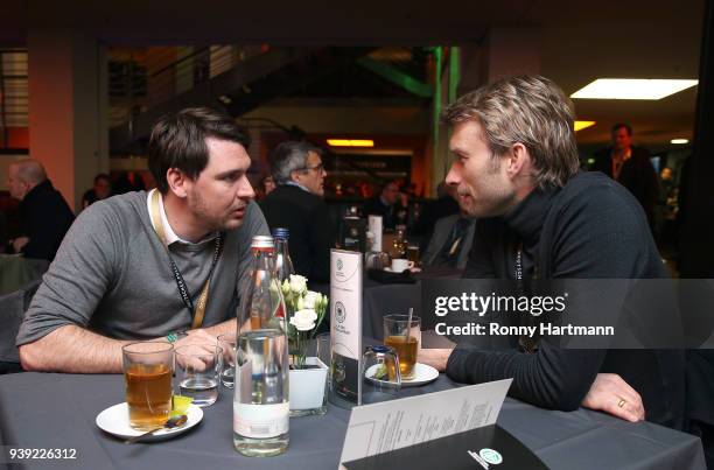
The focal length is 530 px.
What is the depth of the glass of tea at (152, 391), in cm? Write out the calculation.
Edge pixels: (148, 341), (148, 430)
Real size ~ 14.6 cm
Apparent size = 430 - 341 = 89 px
Distance = focal length * real size / apparent size = 530 * 14.6 / 89 = 86.9 cm
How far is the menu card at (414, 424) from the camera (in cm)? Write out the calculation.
Edge pixels: (343, 440), (508, 389)
Real size ~ 24.5 cm
Apparent size = sqrt((508 - 343)**2 + (440 - 389)**2) = 173 px
Distance = focal length * real size / apparent size = 530 * 24.5 / 173 = 75.1 cm
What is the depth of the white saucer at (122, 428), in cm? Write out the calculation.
Edge pixels: (95, 418), (200, 422)
Real size ~ 17.4 cm
Apparent size = sqrt((200 - 95)**2 + (422 - 418)**2) = 105 px
Distance = focal length * real size / apparent size = 530 * 17.4 / 105 = 87.8 cm
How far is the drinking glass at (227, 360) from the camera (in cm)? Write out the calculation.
Edge pixels: (226, 342), (229, 388)
Real size ~ 9.9 cm
Apparent size = sqrt((229 - 226)**2 + (388 - 342)**2) = 46 px
Distance = focal length * real size / apparent size = 530 * 9.9 / 46 = 114.1 cm
